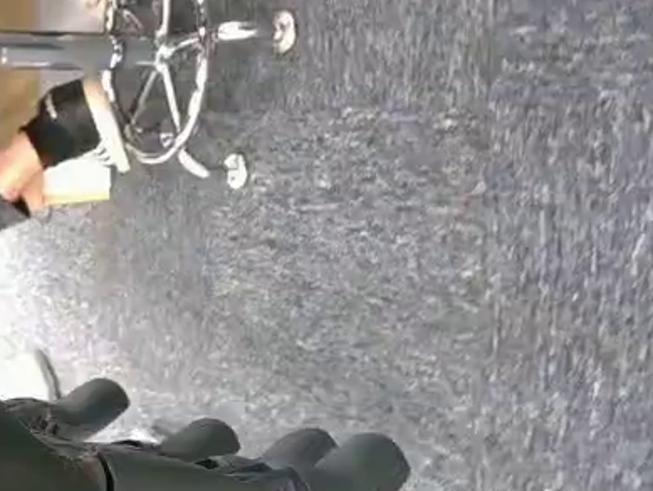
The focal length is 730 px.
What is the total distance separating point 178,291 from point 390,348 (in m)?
0.54

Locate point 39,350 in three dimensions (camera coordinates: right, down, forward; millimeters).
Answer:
(-845, 311, 2041)

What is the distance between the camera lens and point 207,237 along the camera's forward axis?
3.930ft

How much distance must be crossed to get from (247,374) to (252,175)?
315 millimetres

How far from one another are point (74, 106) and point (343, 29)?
0.44 meters

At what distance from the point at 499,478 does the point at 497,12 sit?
0.46m

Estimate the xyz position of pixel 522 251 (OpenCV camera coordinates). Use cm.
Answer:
(18.2, 0.6, 73.0)

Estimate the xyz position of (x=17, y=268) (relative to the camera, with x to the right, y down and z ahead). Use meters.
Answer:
(-0.946, 0.070, 2.115)

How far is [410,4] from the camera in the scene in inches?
31.49

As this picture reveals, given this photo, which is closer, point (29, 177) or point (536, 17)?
point (536, 17)

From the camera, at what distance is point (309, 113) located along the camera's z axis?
95.3 cm

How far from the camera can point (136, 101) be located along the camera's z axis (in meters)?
1.20

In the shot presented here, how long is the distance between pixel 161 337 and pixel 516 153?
0.86 metres

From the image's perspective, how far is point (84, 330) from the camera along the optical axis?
1.71m

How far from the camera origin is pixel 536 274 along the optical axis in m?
0.72

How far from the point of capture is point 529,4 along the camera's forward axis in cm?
69.3

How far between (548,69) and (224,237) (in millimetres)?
605

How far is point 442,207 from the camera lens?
800mm

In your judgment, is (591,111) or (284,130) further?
(284,130)

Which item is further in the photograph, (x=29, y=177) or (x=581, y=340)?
(x=29, y=177)

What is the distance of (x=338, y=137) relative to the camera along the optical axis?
91.6 centimetres
